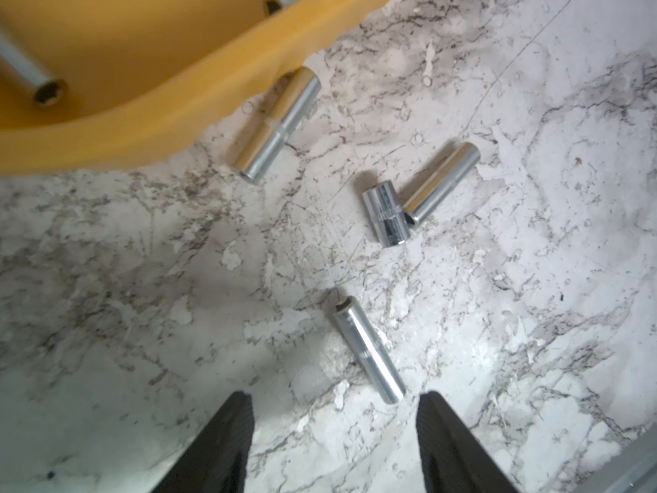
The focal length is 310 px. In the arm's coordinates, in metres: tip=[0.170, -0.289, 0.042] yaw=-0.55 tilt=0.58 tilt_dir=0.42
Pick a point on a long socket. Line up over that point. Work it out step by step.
Long socket: pixel (368, 354)
Going straight down, the gripper lands at: (300, 363)
Error right in the image ≈ 0.026 m
Error up in the image ≈ 0.003 m
Image right, in the arm's axes = (cos(yaw), sin(yaw)) = (cos(-0.55), sin(-0.55)) = (0.853, -0.523)
Image up, in the arm's axes = (-sin(yaw), cos(yaw)) = (0.523, 0.853)
Move = error right × image right + error up × image up = 0.026 × (0.853, -0.523) + 0.003 × (0.523, 0.853) = (0.024, -0.011) m
New position = tip + move = (0.170, -0.289) + (0.024, -0.011) = (0.194, -0.300) m
Distance to move = √(0.024² + (-0.011)²) = 0.026 m
Lined up to begin with (within 0.02 m)? 0.026 ≥ 0.02, so no
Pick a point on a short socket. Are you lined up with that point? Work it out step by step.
Short socket: pixel (385, 216)
Going straight down, the gripper lands at: (300, 363)
Error right in the image ≈ 0.034 m
Error up in the image ≈ 0.055 m
Image right, in the arm's axes = (cos(yaw), sin(yaw)) = (cos(-0.55), sin(-0.55)) = (0.853, -0.523)
Image up, in the arm's axes = (-sin(yaw), cos(yaw)) = (0.523, 0.853)
Move = error right × image right + error up × image up = 0.034 × (0.853, -0.523) + 0.055 × (0.523, 0.853) = (0.058, 0.029) m
New position = tip + move = (0.170, -0.289) + (0.058, 0.029) = (0.228, -0.260) m
Distance to move = √(0.058² + 0.029²) = 0.065 m
Lined up (within 0.02 m)? 0.065 ≥ 0.02, so no
